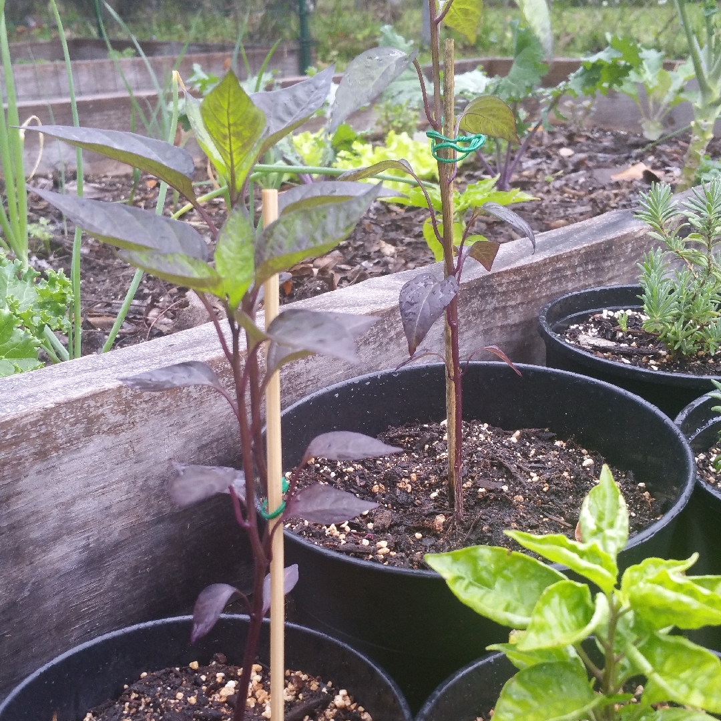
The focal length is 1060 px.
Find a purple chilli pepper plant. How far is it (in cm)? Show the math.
Location: (237, 296)
Opposite edges: (232, 73), (242, 714)
Apparent size = √((242 - 232)² + (714 - 73)²) = 641 px
Actual size ≈ 32.9 cm
Distance from the camera = focal length × actual size / apparent size = 1060 × 32.9 / 641 = 54.4 cm
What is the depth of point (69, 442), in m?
0.745
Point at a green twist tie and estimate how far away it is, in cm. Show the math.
Location: (454, 145)
Opposite edges: (430, 145), (485, 142)
Apparent size = √((485 - 430)² + (145 - 142)²) = 55 px
Actual size ≈ 3.6 cm
Distance from the camera = focal length × actual size / apparent size = 1060 × 3.6 / 55 = 69.4 cm
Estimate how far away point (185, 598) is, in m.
0.856
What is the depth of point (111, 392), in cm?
75.7
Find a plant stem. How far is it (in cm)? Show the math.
Location: (452, 306)
Opposite edges: (449, 39), (456, 519)
Apparent size = √((456 - 449)² + (519 - 39)²) = 480 px
Actual size ≈ 34.3 cm
Distance from the camera = focal length × actual size / apparent size = 1060 × 34.3 / 480 = 75.7 cm
